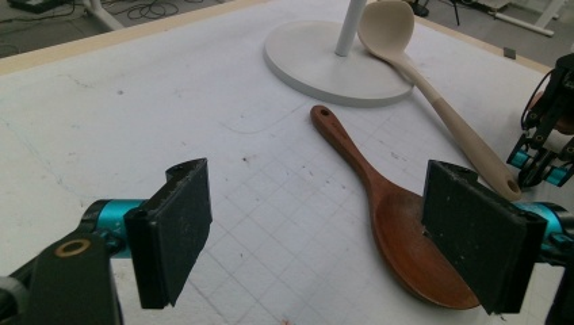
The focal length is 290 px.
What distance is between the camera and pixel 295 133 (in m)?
0.29

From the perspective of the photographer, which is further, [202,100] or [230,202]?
[202,100]

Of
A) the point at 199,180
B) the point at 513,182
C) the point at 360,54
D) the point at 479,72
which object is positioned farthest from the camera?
the point at 479,72

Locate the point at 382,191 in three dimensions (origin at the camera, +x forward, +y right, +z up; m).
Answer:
(0.236, 0.076, -0.023)

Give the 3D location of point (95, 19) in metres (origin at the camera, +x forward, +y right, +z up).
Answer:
(1.607, -1.057, 0.788)

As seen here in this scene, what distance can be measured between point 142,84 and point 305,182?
0.674ft

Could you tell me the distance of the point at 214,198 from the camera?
0.23 m

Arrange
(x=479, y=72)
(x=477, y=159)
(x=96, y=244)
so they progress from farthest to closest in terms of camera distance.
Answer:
(x=479, y=72) > (x=477, y=159) > (x=96, y=244)

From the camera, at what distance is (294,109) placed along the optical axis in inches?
12.54

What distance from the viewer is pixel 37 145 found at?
23.9 centimetres

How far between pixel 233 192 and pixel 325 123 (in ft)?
0.37

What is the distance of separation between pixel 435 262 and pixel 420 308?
0.04 m

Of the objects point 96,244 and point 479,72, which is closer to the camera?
point 96,244

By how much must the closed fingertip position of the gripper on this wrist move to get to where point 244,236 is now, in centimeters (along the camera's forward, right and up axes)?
(9.6, -4.0, -4.5)

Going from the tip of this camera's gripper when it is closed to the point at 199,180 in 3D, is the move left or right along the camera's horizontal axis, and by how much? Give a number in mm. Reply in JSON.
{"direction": "left", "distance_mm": 36}

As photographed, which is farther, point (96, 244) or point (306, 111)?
point (306, 111)

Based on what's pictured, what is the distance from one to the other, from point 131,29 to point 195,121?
0.703 ft

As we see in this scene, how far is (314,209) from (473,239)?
16.2cm

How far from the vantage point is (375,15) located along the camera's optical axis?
1.288 feet

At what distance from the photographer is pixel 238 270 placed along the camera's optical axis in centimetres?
19.3

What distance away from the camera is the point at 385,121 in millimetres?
328

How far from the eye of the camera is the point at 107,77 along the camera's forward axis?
0.31 meters

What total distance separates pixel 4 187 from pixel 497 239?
0.947 ft

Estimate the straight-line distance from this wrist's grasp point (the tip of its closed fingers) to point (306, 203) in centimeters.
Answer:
12.5

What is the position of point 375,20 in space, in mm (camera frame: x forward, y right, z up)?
(395, 120, 191)

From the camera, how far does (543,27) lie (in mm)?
2561

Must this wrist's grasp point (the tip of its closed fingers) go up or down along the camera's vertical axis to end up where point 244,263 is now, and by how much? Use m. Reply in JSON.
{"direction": "down", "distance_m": 0.060}
